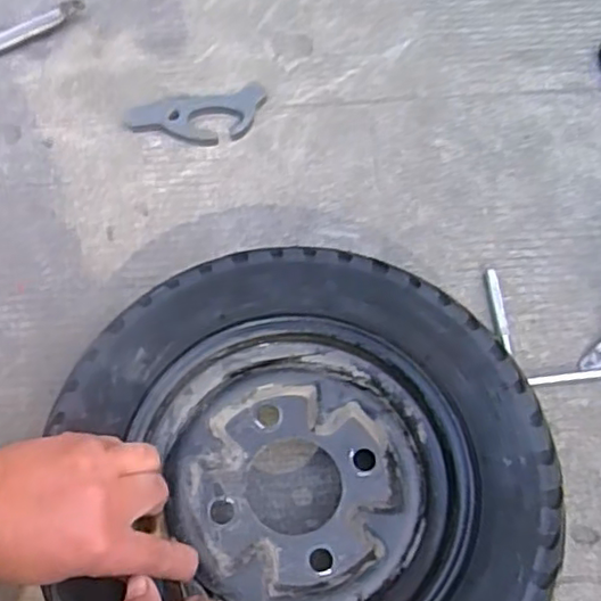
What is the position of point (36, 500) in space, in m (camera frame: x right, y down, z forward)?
(-0.133, 0.101, 0.344)

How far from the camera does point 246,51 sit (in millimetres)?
651

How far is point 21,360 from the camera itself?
53.2cm

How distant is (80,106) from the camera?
0.624 m

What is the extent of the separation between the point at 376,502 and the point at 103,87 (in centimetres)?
43.1

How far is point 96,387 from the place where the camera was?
44.3cm

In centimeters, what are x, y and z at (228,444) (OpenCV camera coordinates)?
(-4.8, 9.5, 45.7)

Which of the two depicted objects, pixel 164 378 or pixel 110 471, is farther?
pixel 164 378

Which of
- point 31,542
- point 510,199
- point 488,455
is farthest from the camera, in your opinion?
point 510,199

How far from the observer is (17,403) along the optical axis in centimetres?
51.5

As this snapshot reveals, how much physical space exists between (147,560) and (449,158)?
16.03 inches

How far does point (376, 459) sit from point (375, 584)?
0.079m

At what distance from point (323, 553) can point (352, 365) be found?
0.125 metres

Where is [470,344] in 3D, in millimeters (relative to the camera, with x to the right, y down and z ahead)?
(108, 29, 456)

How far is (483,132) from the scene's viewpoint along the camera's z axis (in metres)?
0.617

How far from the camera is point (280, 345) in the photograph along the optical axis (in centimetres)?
48.2

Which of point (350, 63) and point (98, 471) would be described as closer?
point (98, 471)

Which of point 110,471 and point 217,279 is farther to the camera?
point 217,279

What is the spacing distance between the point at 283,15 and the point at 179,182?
0.639ft

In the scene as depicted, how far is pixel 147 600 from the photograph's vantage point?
350mm

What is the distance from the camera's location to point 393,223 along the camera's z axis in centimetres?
57.9

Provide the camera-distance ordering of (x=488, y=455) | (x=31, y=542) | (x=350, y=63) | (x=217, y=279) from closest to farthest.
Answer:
(x=31, y=542)
(x=488, y=455)
(x=217, y=279)
(x=350, y=63)
